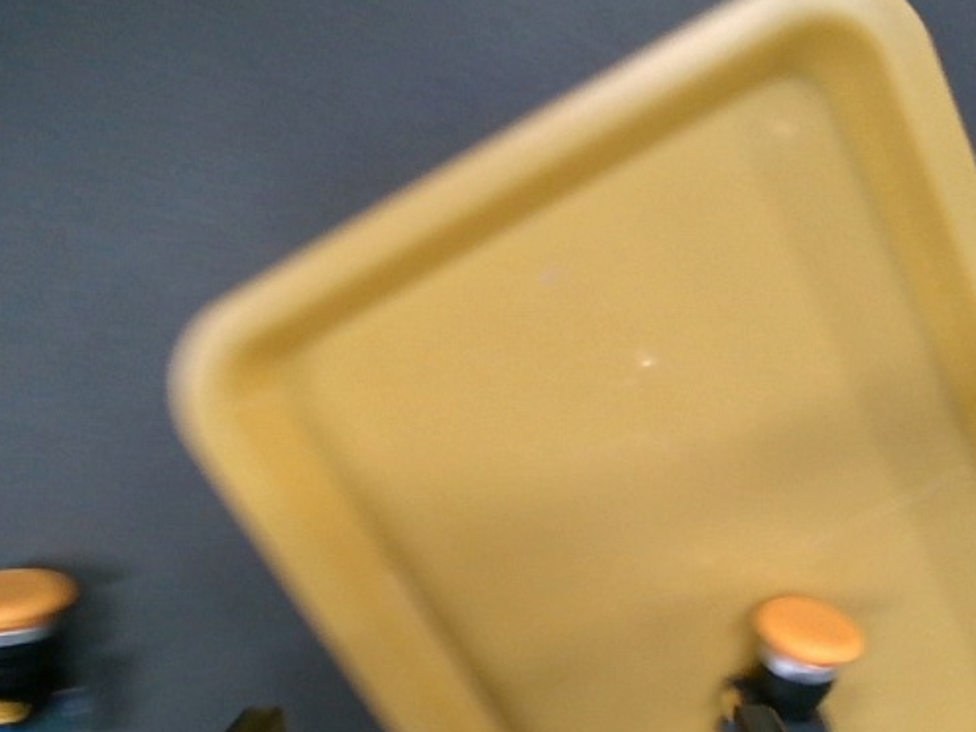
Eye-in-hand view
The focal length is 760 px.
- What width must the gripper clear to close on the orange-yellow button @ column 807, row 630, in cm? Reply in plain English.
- It's about 3.9 cm across.
